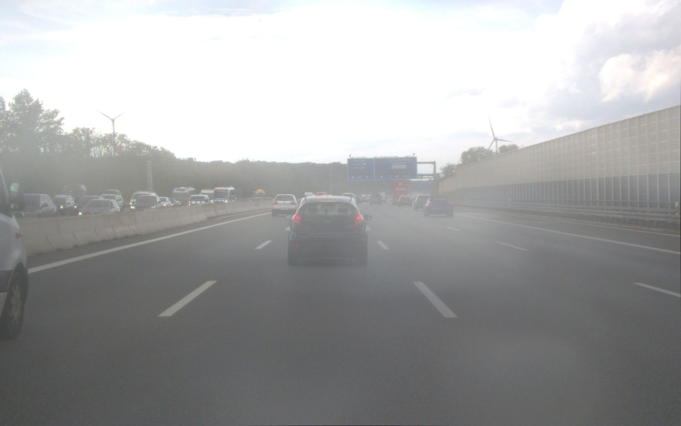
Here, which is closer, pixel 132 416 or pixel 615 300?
pixel 132 416

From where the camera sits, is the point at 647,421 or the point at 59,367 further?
the point at 59,367

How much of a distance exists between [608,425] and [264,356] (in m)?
4.06

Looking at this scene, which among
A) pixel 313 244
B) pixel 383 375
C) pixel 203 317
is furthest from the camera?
pixel 313 244

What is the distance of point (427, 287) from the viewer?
63.5ft

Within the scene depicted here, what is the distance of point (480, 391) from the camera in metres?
9.25

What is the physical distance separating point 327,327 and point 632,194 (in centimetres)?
5539

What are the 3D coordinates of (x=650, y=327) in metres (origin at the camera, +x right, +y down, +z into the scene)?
(3.53, 1.33, 13.75)

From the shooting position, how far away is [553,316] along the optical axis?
583 inches

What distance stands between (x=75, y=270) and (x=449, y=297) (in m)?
8.10

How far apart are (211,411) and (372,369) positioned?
2.30 metres

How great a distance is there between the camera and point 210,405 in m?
8.58

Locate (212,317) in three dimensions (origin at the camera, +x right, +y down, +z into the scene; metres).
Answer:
(-1.50, 1.29, 14.57)

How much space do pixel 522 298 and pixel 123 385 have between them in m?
9.05

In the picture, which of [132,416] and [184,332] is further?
[184,332]

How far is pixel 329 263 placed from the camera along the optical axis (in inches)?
996

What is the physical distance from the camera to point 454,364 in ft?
35.1

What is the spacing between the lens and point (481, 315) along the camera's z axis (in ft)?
49.3

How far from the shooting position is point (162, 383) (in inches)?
378

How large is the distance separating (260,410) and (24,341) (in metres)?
4.61

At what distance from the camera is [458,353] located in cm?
1155

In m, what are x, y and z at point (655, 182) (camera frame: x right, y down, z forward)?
(16.15, -1.31, 61.74)

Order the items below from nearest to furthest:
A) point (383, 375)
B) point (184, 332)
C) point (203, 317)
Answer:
1. point (383, 375)
2. point (184, 332)
3. point (203, 317)
